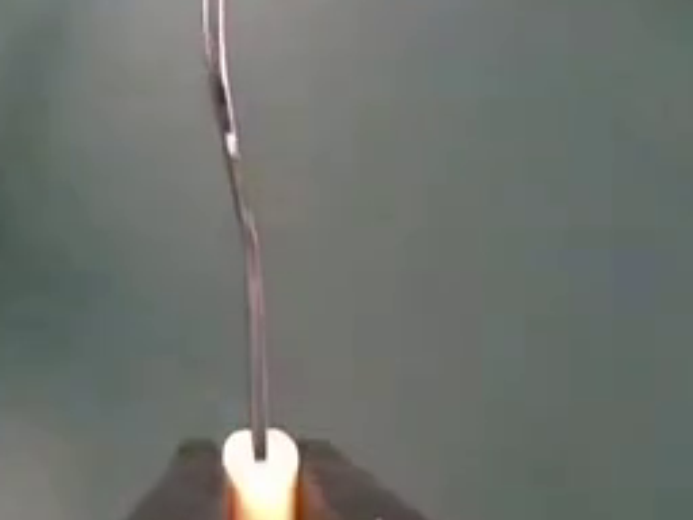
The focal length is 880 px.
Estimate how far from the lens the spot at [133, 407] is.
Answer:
0.172 metres
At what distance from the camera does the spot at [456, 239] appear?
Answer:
0.200 metres
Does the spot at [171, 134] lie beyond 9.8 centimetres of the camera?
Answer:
Yes
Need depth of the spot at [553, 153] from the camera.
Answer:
0.209 metres
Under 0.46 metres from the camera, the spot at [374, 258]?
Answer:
Yes
